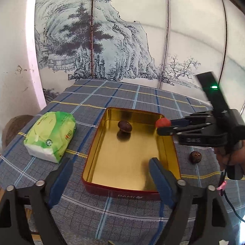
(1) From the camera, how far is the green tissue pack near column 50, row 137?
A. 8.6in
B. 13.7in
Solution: A
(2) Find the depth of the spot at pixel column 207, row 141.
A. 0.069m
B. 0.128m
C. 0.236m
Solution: B
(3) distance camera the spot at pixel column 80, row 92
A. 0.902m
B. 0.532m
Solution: B
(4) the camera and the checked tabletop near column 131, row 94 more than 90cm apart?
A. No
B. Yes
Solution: A
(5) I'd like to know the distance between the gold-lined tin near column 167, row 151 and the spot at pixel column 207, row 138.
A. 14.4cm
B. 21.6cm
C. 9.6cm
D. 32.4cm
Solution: A
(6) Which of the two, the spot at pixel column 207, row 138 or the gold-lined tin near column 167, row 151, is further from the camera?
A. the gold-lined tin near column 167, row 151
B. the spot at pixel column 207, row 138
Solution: A
